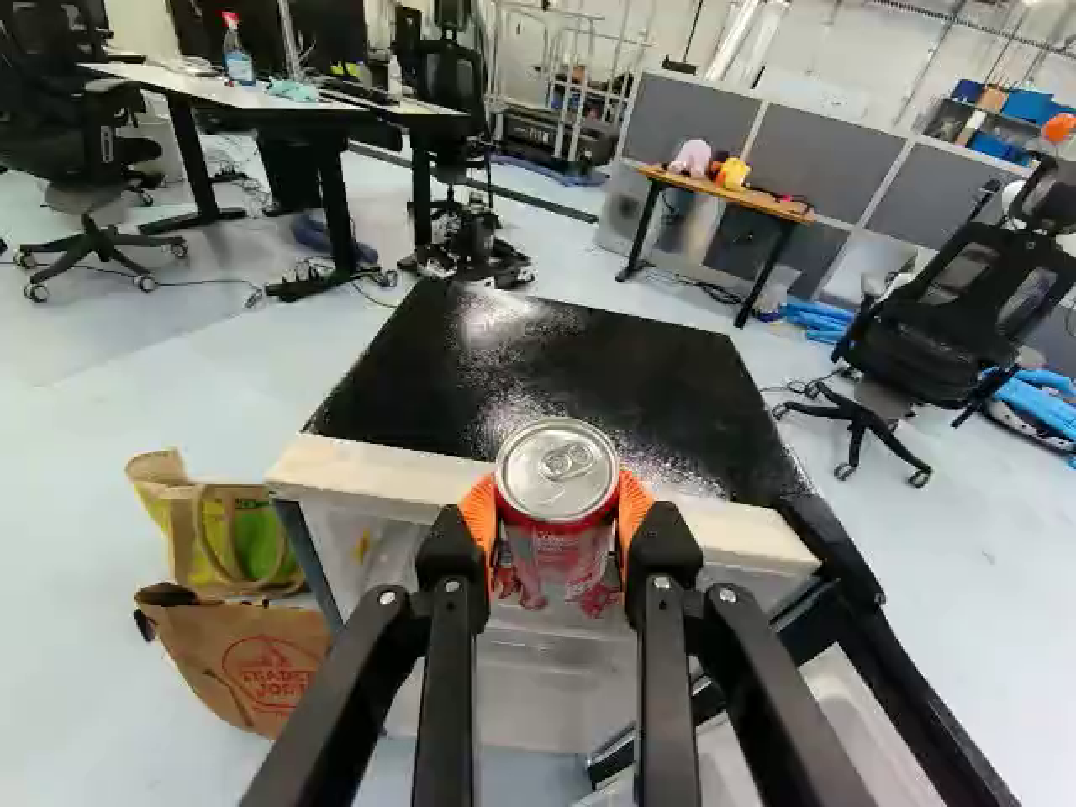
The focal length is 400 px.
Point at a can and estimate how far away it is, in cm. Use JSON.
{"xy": [559, 466], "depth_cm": 19.1}
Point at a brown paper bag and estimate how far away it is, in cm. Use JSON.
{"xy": [247, 656], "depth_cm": 68.1}
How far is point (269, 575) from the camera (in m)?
0.923
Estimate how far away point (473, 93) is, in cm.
230.5
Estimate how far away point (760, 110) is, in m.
2.436
